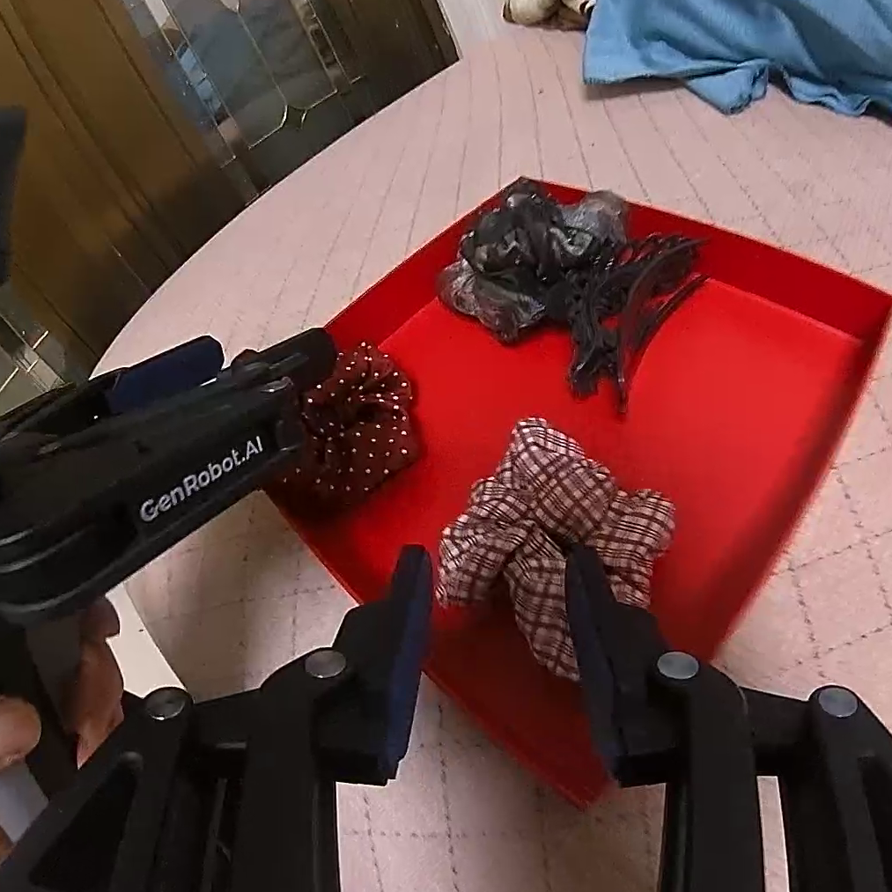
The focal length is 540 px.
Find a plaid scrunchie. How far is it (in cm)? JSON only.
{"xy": [558, 527], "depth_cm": 17.2}
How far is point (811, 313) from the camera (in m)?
0.231
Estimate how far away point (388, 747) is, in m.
0.063
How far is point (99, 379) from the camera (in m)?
0.159
